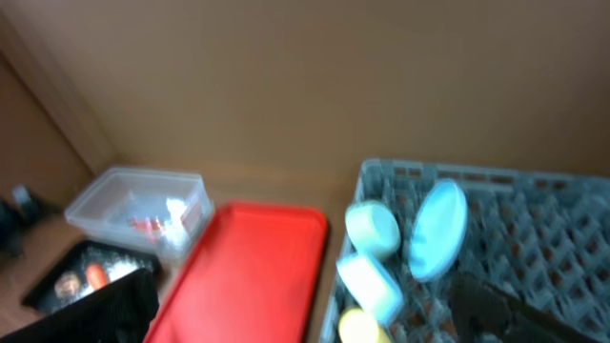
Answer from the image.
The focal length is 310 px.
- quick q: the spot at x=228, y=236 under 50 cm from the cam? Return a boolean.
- false
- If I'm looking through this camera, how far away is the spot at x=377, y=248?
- That's 57.2 cm.
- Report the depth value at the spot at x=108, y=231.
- Roughly 72.2 cm from the viewpoint.
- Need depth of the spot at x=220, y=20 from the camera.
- It's about 64.4 cm away.
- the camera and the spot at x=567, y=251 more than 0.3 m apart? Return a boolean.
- true
